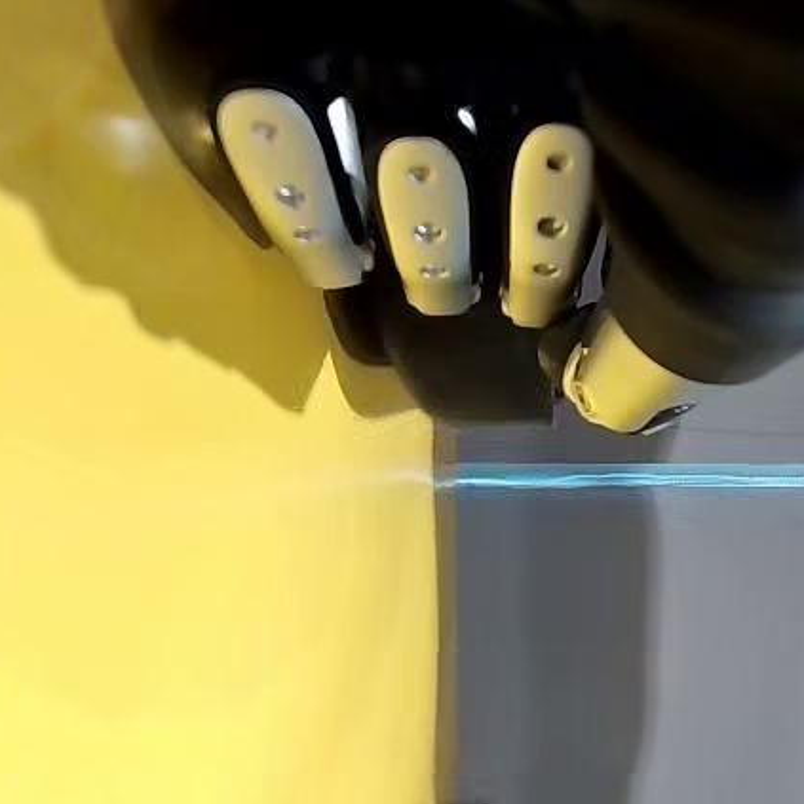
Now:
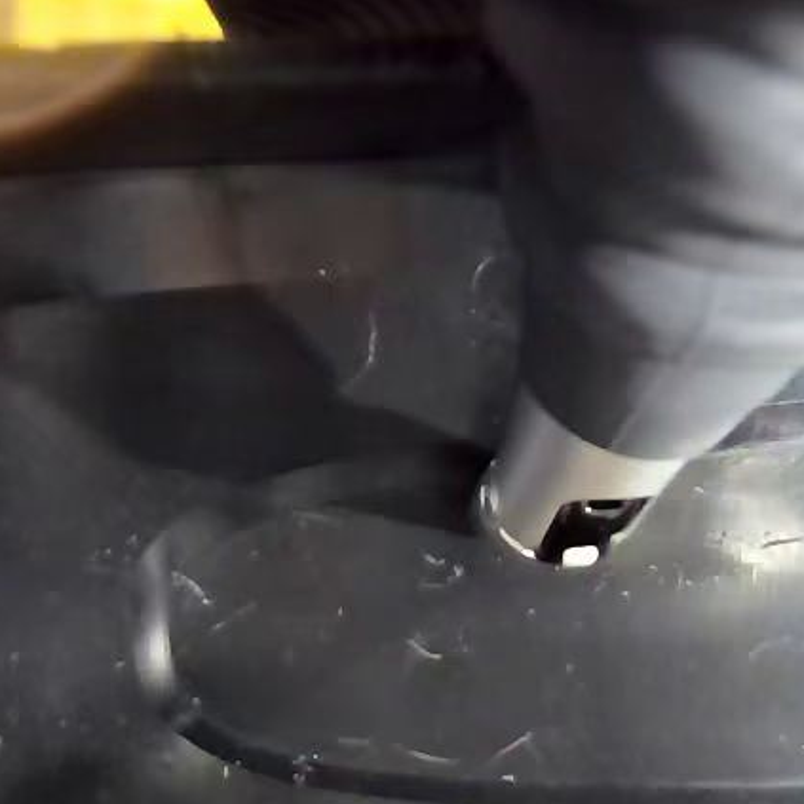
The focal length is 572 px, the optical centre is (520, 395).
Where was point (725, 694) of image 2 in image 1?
out of view
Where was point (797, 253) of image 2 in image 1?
moved
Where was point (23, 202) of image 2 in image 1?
out of view
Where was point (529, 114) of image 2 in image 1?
on the gripper
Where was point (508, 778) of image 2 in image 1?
out of view
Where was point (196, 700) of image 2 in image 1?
out of view
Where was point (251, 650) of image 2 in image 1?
out of view
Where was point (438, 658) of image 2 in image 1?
out of view
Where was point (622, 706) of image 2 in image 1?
out of view
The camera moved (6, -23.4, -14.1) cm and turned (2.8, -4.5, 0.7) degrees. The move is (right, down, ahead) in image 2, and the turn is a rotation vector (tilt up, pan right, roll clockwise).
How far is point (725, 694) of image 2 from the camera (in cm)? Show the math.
In image 1: out of view, so can't triangulate
Depth ≈ 12.5 cm
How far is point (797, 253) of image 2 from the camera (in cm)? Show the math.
In image 1: it moved, so can't triangulate
Depth ≈ 7.0 cm
